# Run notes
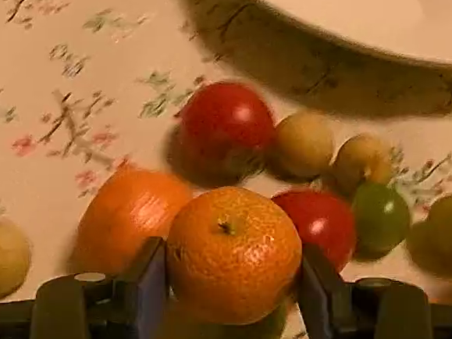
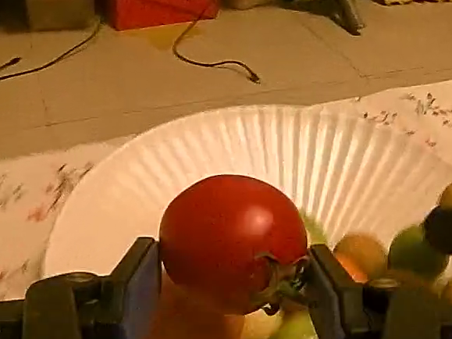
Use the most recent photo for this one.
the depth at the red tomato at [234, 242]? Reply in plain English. 13.9 centimeters from the camera.
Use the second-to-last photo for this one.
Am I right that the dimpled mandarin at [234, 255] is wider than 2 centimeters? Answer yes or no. yes
